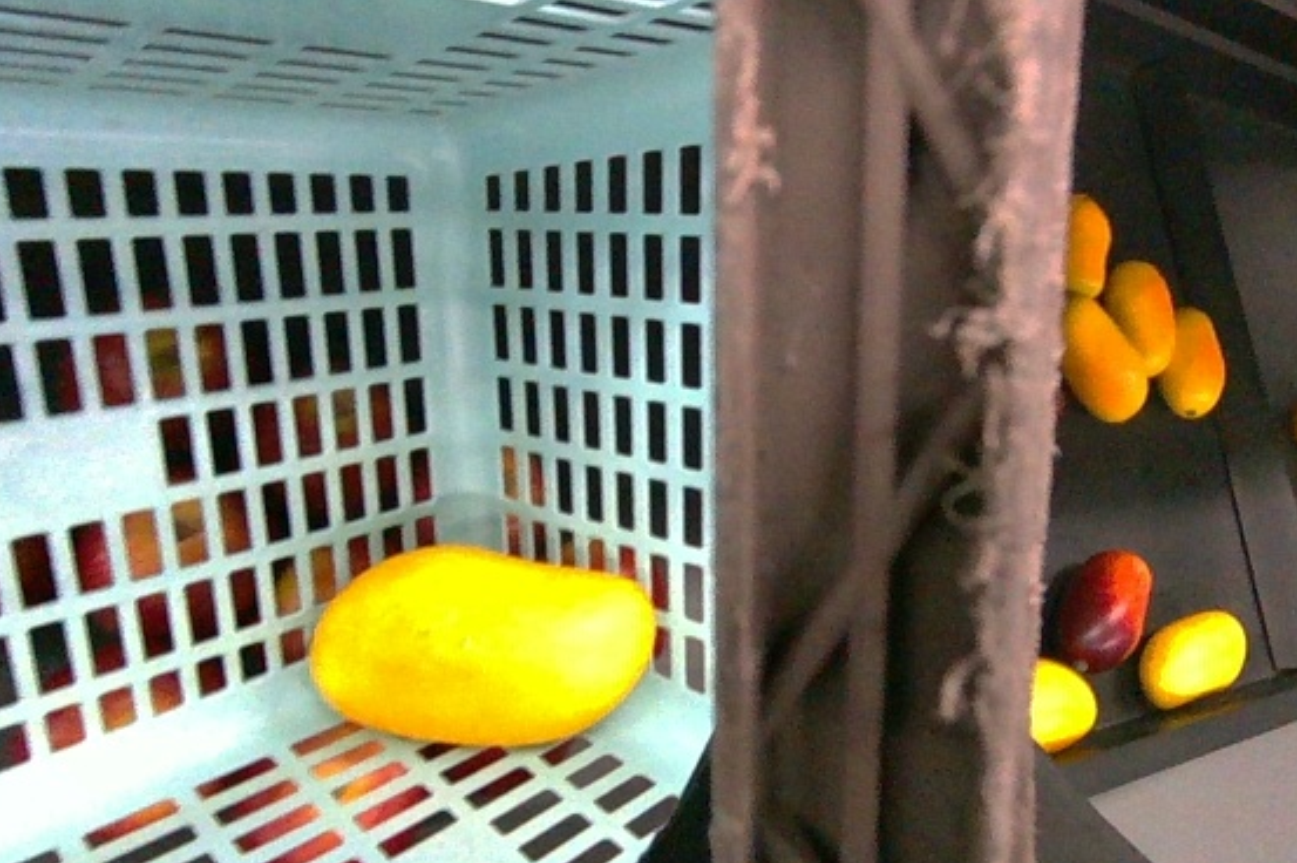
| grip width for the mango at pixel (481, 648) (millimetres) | 62 |
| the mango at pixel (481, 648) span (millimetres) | 107 |
